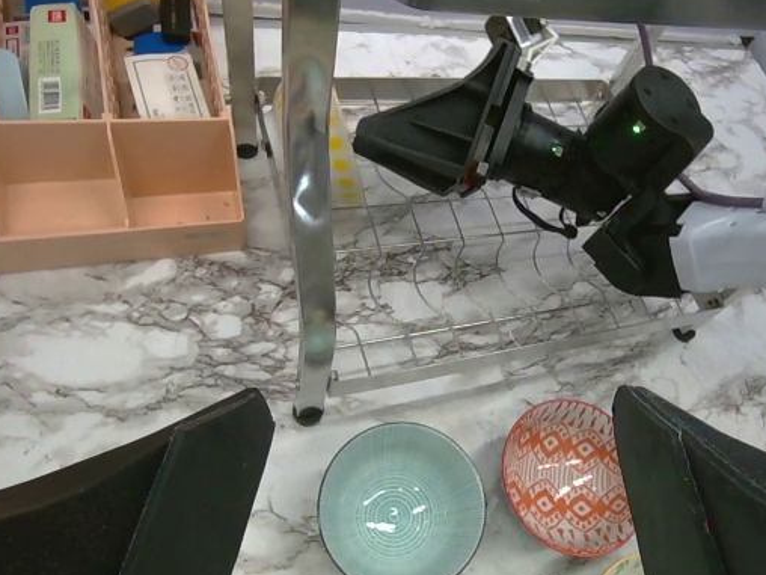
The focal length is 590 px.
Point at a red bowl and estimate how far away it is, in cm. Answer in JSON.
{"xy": [570, 477], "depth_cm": 48.7}
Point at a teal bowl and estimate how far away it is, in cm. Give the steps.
Pixel: (398, 507)
Opposite edges: (317, 510), (486, 510)
Apparent span = 486 - 317 = 169 px
Actual span ≈ 11.3 cm
Depth = focal length · actual span / apparent span = 590 · 11.3 / 169 = 39.4 cm
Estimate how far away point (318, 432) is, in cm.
45.4
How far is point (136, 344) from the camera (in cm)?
44.2
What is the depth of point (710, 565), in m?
0.091
